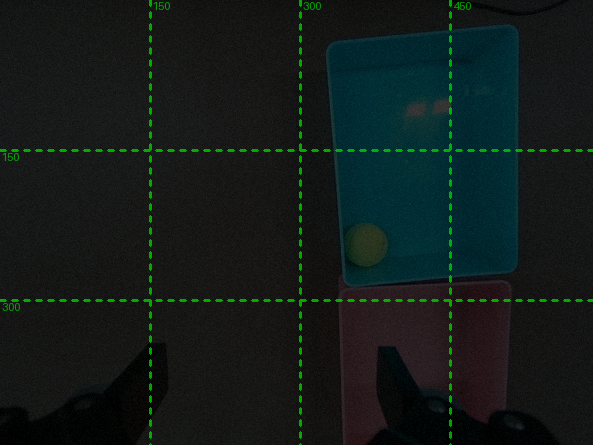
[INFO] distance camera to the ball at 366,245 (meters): 0.53
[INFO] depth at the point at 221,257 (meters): 0.59
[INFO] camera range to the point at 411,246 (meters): 0.59
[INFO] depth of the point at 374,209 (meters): 0.58
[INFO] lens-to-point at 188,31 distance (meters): 0.54
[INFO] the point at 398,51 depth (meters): 0.49
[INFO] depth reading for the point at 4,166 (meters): 0.57
